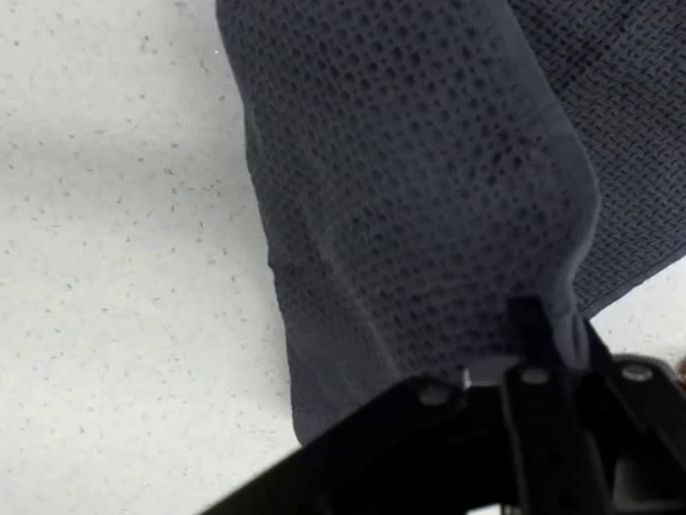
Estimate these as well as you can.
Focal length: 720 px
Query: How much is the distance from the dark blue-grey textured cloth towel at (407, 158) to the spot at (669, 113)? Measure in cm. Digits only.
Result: 15
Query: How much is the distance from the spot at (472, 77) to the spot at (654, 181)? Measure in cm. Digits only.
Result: 16
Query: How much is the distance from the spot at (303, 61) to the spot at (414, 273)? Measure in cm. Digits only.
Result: 6
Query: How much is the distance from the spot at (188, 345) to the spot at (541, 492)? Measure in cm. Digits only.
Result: 32
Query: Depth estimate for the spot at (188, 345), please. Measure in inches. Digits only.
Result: 15
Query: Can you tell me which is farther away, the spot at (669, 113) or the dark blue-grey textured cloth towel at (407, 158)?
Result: spot at (669, 113)
